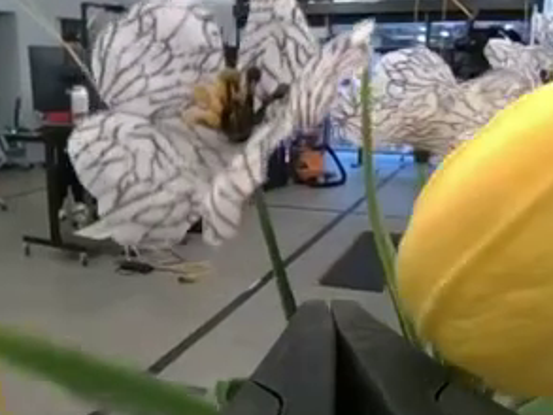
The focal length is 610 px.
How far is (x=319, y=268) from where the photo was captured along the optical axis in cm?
399.6

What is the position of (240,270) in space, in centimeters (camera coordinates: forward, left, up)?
(399.6, 23.6, -41.4)

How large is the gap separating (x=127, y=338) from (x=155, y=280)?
2.635ft

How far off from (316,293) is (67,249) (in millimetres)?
1840

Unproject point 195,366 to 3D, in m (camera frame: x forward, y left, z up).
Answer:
(2.764, 0.370, -0.725)

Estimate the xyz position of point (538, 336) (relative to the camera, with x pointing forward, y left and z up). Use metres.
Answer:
(0.091, -0.039, -0.019)

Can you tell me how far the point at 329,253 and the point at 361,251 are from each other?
0.795ft

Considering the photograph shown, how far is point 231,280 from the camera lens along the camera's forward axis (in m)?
3.801

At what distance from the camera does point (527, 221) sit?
89mm

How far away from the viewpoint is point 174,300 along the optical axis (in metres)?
3.477

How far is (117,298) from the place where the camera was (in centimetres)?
348.0

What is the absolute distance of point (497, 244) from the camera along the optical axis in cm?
9.0

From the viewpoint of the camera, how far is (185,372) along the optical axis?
8.862 feet

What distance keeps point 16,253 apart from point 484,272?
4449 millimetres

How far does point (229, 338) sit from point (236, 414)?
121.08 inches

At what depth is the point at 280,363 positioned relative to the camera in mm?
78

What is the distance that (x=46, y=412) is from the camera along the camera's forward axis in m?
2.349
